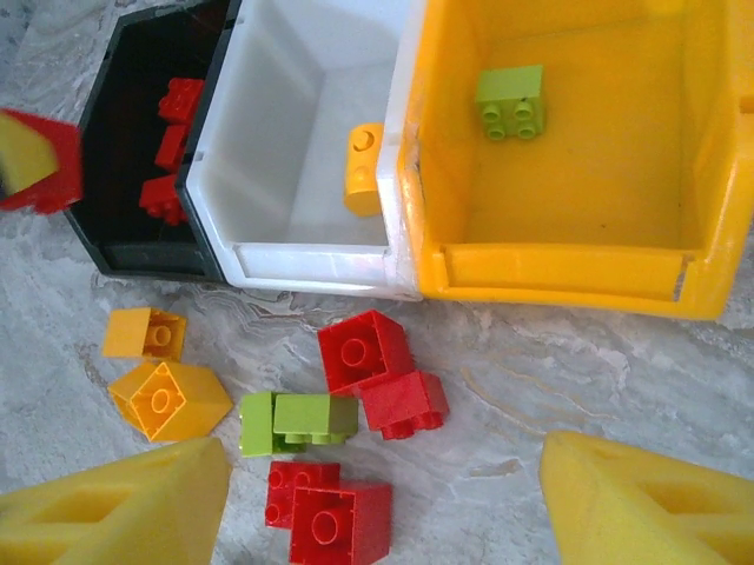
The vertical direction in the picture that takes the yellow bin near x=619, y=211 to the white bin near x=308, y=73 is up.
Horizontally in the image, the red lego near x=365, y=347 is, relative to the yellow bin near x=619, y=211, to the left.
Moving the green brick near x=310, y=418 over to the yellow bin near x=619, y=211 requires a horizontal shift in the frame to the right.
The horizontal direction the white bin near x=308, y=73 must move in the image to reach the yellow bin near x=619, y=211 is right.
